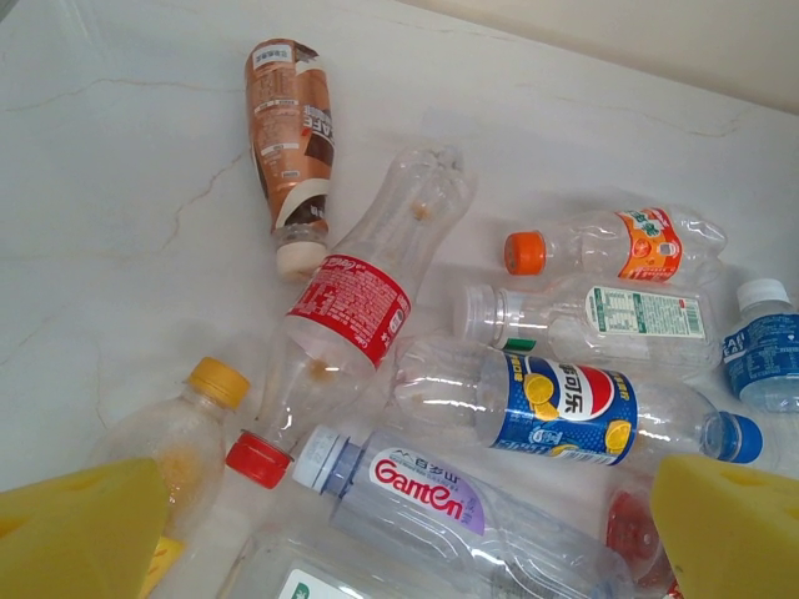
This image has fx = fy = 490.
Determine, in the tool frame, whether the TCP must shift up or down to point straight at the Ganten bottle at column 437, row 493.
down

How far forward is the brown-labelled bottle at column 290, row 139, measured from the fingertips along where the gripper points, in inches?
10.2

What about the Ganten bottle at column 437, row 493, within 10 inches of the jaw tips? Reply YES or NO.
YES.

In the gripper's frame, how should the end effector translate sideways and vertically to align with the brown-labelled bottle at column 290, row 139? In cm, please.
left 7.4 / up 2.8

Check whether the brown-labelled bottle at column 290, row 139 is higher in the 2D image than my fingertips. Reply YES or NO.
YES.

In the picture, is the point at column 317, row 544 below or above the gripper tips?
Below.

